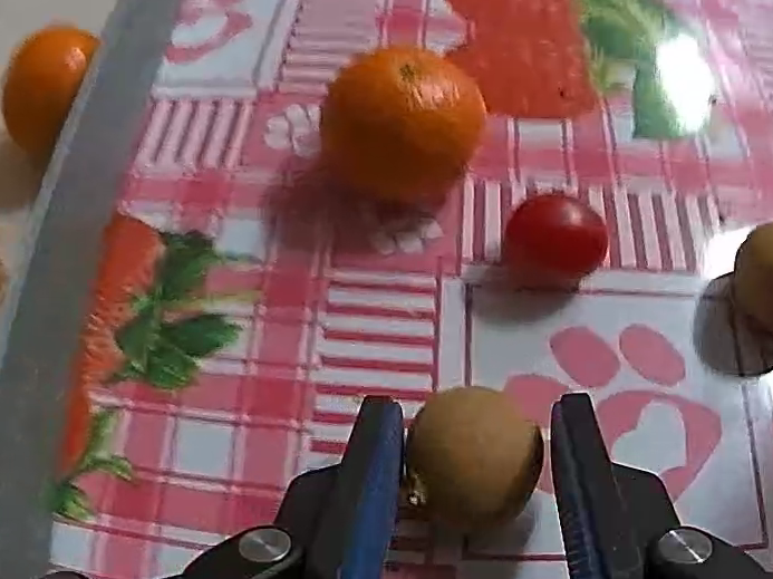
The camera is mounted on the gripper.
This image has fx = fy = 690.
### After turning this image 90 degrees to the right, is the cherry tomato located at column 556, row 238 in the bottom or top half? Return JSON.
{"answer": "bottom"}

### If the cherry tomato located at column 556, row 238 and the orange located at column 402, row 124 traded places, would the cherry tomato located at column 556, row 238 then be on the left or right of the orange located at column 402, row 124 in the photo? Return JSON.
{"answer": "left"}

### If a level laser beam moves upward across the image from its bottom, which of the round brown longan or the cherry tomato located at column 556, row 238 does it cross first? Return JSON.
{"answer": "the round brown longan"}

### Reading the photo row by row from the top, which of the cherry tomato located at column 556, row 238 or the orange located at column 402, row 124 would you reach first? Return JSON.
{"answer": "the orange"}

